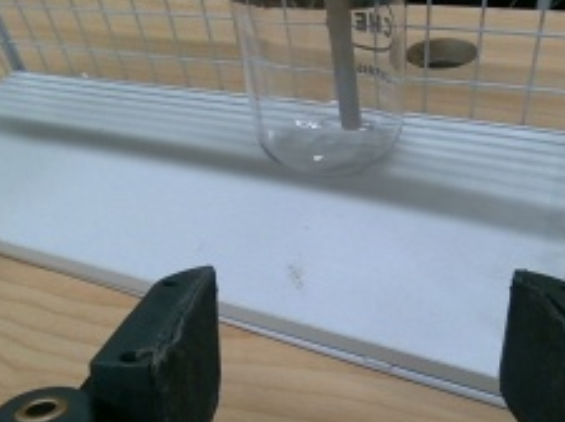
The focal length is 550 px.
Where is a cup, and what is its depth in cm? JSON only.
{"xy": [320, 38], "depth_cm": 20.1}
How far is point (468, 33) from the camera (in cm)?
38.7
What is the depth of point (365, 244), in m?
0.220
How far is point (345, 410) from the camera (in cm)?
19.1
